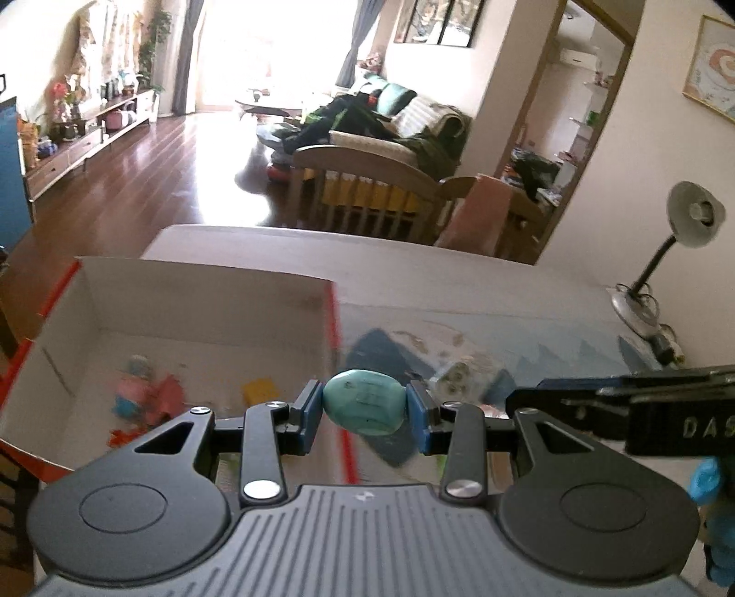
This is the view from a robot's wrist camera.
the open cardboard box at [198, 303] observed depth (cm): 33
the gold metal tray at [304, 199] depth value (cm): no gold metal tray visible
